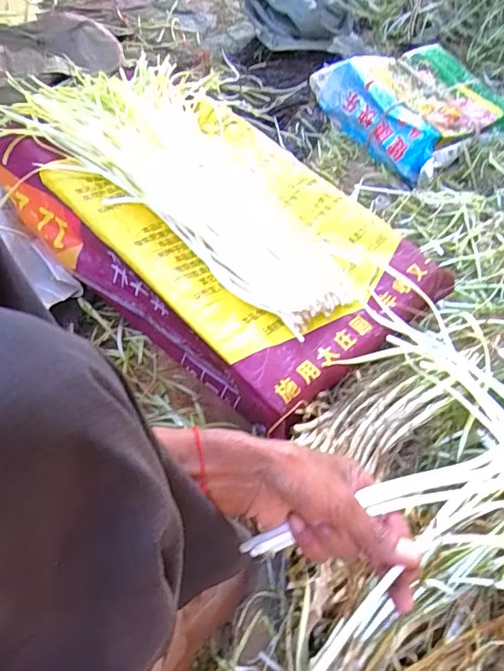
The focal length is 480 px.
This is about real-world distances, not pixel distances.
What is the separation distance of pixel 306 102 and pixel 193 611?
109.1cm

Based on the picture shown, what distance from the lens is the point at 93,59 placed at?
3.776 ft

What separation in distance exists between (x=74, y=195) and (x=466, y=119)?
0.87 metres

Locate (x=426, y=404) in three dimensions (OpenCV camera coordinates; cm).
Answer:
(19.4, 7.6, 53.6)

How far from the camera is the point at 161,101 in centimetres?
76.0

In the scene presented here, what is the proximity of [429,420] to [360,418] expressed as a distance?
78 mm

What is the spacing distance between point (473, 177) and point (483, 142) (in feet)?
0.28

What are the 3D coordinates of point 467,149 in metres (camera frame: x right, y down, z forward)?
(0.478, -0.412, 1.051)

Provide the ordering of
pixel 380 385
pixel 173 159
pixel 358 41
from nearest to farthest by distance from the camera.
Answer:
pixel 380 385 → pixel 173 159 → pixel 358 41

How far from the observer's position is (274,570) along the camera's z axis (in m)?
0.58

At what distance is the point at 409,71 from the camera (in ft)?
3.65

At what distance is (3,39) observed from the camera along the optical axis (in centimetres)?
117.6

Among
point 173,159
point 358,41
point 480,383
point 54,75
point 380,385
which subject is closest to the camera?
point 480,383

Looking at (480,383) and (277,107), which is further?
(277,107)

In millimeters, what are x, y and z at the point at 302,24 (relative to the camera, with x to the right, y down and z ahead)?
(132, -817, 1235)

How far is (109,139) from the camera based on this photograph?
70.9 cm

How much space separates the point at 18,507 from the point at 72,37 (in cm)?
132.5

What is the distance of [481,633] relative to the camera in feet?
1.44

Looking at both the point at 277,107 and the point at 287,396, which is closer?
the point at 287,396

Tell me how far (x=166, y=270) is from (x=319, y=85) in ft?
2.39

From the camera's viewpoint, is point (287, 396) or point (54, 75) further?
point (54, 75)

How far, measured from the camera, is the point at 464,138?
103.7 cm

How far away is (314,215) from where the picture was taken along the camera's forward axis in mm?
722
